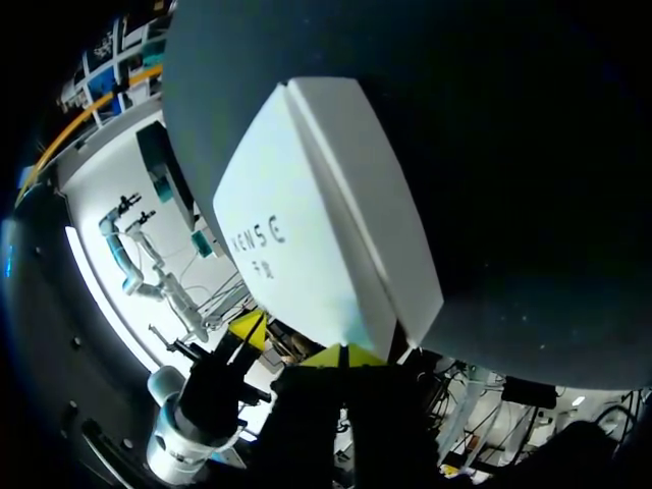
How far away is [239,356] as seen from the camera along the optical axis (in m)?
0.20

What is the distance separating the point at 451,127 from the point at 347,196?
0.05 metres

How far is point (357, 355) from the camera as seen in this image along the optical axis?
3.53 inches

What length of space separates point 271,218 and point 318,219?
0.125 feet

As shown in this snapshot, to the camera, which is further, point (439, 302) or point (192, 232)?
point (192, 232)

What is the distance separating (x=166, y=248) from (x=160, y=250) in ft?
0.33

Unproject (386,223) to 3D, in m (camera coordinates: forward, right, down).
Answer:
(0.087, 0.019, -0.016)

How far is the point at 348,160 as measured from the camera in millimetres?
74

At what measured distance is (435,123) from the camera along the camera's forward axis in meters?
0.07

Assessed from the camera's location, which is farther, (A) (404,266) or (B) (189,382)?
(B) (189,382)

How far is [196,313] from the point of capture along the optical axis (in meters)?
1.43

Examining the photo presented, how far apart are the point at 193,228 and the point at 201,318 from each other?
2.797ft

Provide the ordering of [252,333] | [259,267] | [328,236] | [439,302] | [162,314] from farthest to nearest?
[162,314] → [252,333] → [259,267] → [439,302] → [328,236]

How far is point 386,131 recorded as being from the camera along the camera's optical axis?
0.09 m

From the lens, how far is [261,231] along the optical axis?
12.3 centimetres

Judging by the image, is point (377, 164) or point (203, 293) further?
point (203, 293)

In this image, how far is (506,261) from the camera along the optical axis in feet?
0.26

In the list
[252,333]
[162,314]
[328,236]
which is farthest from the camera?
[162,314]

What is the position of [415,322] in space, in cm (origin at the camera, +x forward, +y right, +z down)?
(10.1, 3.8, 3.1)

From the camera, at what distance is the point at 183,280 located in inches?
94.08

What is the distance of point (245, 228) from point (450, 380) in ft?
4.40

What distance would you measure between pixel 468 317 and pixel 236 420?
25.1 cm

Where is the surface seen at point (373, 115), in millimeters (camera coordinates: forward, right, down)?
(80, 15, -66)
